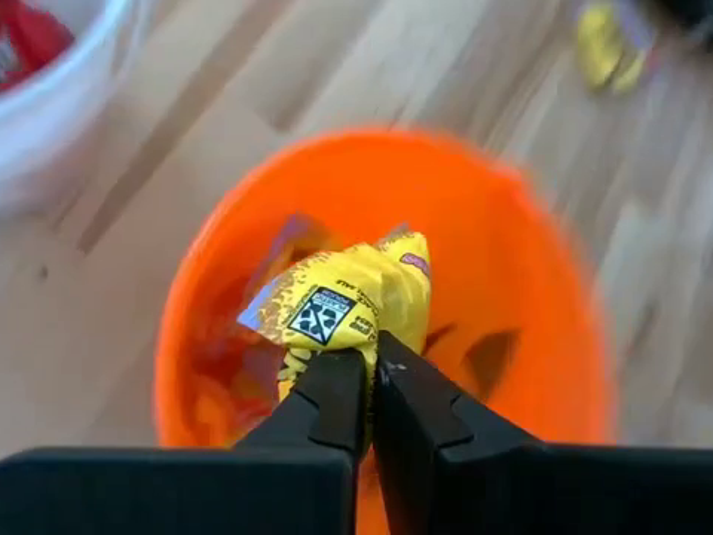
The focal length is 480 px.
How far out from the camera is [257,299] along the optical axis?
0.357 ft

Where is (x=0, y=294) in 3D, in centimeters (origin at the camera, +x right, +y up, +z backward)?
(-15.3, -1.2, -19.5)

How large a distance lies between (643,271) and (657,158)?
0.096m

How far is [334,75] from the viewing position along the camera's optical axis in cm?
28.4

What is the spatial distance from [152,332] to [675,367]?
0.350 metres

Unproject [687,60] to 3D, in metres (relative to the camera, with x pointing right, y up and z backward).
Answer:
(0.279, 0.176, -0.426)

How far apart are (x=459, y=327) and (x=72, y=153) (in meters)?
0.185

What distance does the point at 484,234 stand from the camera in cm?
18.8

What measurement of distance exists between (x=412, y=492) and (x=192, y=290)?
7.7cm

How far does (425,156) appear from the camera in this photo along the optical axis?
0.162 m

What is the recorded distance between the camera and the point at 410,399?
7.3cm

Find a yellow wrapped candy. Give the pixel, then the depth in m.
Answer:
(342, 303), 0.100 m

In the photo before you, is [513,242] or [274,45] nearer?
[513,242]

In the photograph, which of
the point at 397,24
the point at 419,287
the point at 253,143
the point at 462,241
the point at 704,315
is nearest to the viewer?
the point at 419,287

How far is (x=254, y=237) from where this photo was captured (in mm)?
162

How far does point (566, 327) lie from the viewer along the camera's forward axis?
0.179m

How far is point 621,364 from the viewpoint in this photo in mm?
333

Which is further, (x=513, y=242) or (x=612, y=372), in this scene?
(x=612, y=372)
